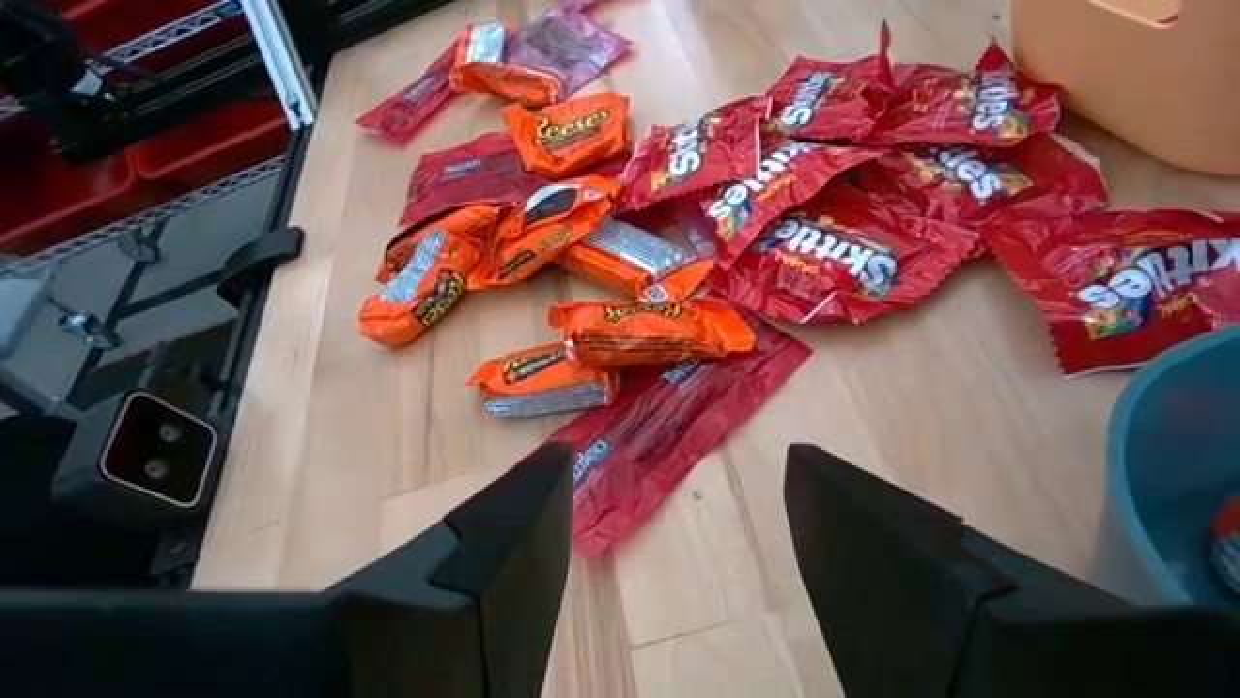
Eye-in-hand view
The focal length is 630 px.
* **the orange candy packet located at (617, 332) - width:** 2.3 cm
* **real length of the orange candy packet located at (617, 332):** 7.1 cm
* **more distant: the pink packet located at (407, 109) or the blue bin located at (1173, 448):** The pink packet
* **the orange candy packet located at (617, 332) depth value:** 22.9 cm
